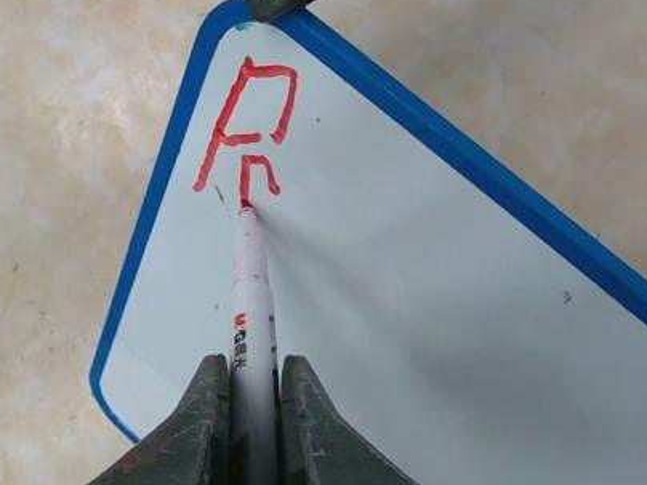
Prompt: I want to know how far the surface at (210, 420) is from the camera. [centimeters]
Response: roughly 9.9 centimeters

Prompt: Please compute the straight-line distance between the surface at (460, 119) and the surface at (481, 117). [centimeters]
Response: roughly 1.0 centimeters

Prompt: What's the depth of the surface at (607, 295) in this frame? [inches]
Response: roughly 5.5 inches

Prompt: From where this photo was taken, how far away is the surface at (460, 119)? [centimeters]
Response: roughly 33.8 centimeters

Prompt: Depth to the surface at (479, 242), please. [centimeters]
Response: roughly 14.9 centimeters

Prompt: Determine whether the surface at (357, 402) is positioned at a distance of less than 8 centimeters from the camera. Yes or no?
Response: no

